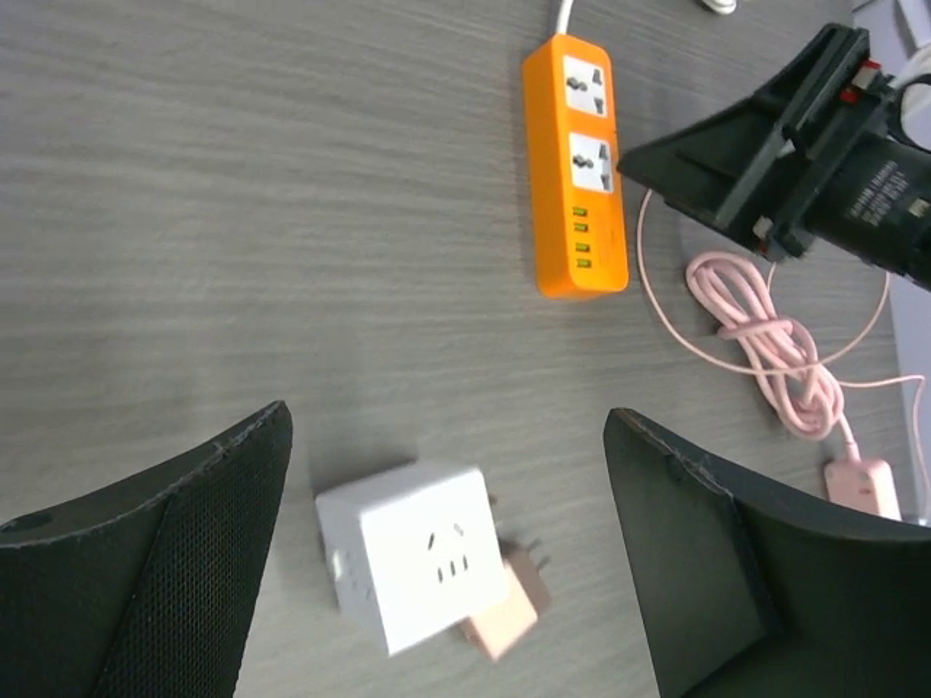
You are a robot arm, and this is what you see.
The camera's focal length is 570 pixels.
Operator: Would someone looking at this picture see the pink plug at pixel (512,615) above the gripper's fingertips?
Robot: No.
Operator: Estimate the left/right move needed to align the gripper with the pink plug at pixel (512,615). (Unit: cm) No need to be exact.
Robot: In the left-right direction, the pink plug at pixel (512,615) is displaced from the claw by 3 cm right.
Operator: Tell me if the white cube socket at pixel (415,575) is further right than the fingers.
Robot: no
